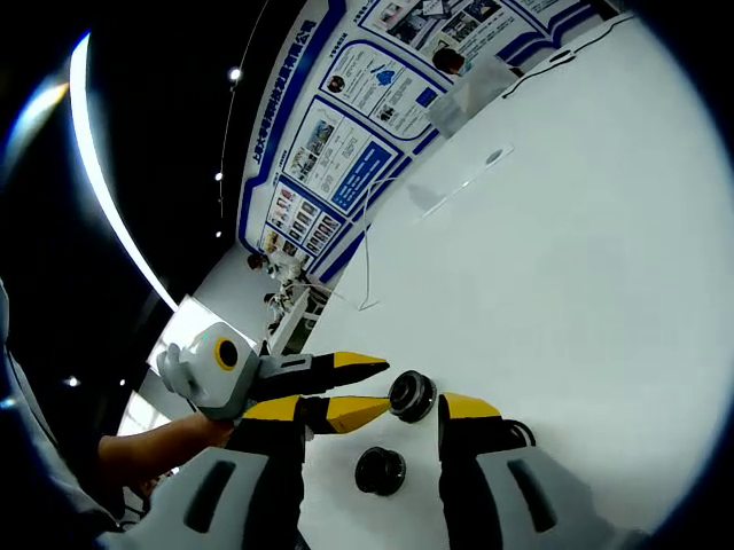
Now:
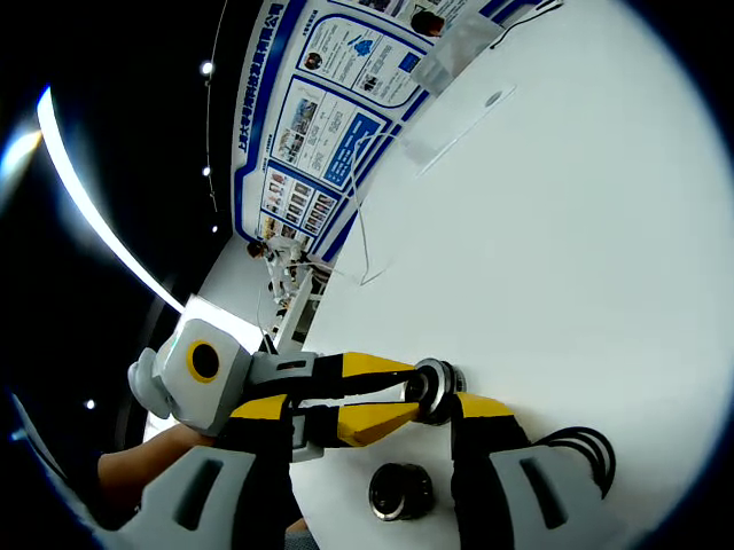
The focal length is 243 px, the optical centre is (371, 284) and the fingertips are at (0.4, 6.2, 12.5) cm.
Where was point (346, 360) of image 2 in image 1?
[337, 357]
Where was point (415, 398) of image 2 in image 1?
[397, 398]
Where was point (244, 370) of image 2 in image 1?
[255, 366]
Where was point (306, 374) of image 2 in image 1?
[306, 368]
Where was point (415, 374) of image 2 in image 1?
[399, 381]
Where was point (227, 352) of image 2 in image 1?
[244, 349]
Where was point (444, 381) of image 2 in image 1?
[420, 388]
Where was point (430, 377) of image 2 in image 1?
[410, 384]
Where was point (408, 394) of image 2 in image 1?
[392, 395]
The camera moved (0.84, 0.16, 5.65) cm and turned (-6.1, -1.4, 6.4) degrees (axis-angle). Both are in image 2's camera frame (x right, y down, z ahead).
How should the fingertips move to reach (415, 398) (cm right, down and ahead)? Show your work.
In image 1: (397, 398)
Lens distortion: too large to triangulate
Depth by eye ≈ 13.5 cm
Right of the camera ≈ 2.7 cm
Down from the camera ≈ 7.0 cm
Offset = (right, down, depth) - fingertips = (2.7, 7.0, 13.5) - (0.4, 6.2, 12.5) = (2.3, 0.8, 1.0) cm
If I closed now, would that point be between the fingertips? maybe
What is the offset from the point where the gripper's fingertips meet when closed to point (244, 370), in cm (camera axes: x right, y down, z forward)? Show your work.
In image 1: (255, 366)
Lens distortion: too large to triangulate
Depth by eye ≈ 15.3 cm
Right of the camera ≈ -9.3 cm
Down from the camera ≈ 6.4 cm
Offset = (right, down, depth) - fingertips = (-9.3, 6.4, 15.3) - (0.4, 6.2, 12.5) = (-9.7, 0.2, 2.8) cm
If I closed now, would that point be between the fingertips? no
